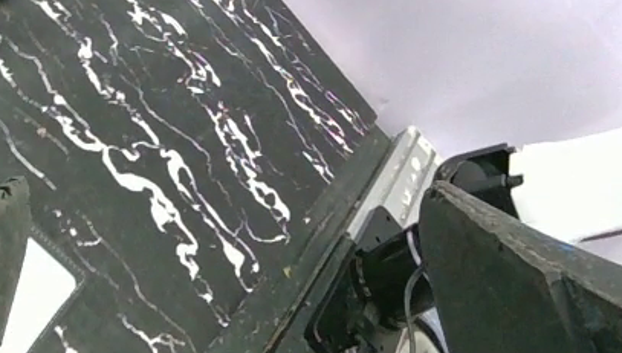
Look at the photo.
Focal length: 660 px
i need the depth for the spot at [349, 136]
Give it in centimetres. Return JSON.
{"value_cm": 67.6}

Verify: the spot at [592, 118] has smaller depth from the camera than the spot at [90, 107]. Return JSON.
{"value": false}

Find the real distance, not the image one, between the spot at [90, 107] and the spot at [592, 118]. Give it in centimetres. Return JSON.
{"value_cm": 53.4}

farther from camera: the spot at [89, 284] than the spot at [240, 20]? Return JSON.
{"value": false}

